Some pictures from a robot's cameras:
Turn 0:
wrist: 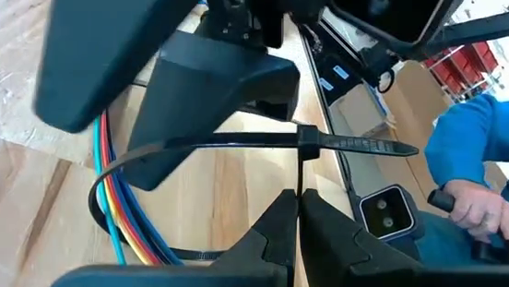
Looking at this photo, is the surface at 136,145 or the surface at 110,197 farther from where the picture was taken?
the surface at 110,197
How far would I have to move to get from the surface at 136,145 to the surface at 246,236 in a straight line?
about 55mm
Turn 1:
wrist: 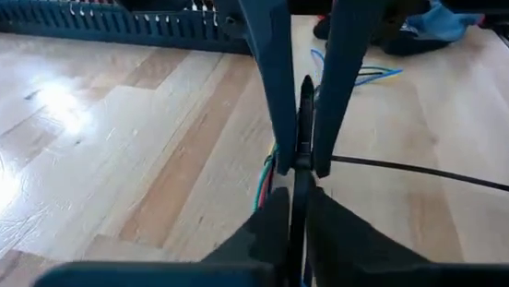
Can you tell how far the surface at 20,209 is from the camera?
about 203mm
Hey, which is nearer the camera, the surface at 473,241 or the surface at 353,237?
the surface at 353,237
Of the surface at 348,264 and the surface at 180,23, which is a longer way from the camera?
the surface at 180,23
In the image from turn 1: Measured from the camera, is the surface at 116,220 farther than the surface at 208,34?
no
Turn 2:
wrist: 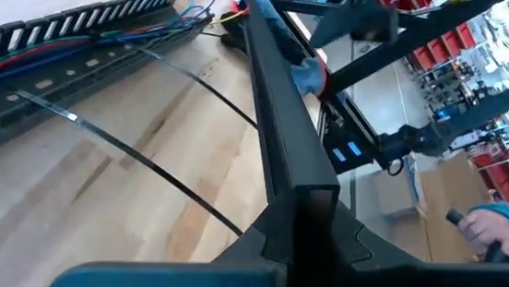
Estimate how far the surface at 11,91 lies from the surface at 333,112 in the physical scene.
about 592mm
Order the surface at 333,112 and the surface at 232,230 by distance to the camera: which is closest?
the surface at 232,230
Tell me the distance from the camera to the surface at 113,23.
about 314mm
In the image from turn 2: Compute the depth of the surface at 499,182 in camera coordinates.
about 3816mm
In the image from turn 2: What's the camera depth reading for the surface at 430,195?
about 2573mm
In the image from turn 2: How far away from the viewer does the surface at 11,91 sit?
about 222mm
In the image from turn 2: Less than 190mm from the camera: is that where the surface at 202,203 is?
no
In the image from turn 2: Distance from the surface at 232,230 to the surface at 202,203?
about 46mm
